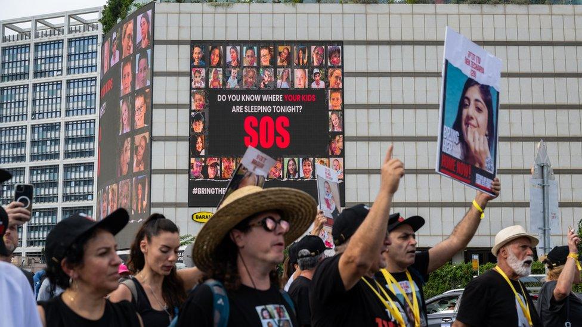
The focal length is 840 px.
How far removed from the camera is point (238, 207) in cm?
410

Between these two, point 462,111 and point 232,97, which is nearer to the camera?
point 462,111

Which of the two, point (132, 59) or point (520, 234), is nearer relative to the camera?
point (520, 234)

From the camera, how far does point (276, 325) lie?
4004mm

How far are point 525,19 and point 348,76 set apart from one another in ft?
35.4

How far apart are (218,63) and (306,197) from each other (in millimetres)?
41052

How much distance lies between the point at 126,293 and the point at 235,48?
1584 inches

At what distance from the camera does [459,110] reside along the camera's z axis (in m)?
6.39

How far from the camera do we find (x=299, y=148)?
42.3 metres

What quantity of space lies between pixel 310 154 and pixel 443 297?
84.4 feet

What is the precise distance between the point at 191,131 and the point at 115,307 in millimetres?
39528

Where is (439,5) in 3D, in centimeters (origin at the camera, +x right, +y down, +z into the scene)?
(843, -899, 4753)

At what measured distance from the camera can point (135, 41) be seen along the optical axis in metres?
46.9

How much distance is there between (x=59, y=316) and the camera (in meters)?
4.15

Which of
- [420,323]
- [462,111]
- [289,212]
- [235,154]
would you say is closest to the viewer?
[289,212]

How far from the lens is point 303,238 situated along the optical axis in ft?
26.3

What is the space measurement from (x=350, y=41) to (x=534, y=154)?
1185 centimetres

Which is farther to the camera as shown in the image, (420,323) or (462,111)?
(462,111)

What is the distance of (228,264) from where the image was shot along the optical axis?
13.5 feet

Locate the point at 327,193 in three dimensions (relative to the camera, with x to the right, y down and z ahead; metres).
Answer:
(0.39, 0.31, 8.86)

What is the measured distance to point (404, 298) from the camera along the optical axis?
542 cm

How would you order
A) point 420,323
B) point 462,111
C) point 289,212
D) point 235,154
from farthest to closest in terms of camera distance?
point 235,154, point 462,111, point 420,323, point 289,212

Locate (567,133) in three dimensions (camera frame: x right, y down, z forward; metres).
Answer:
(15.32, -1.65, 46.50)
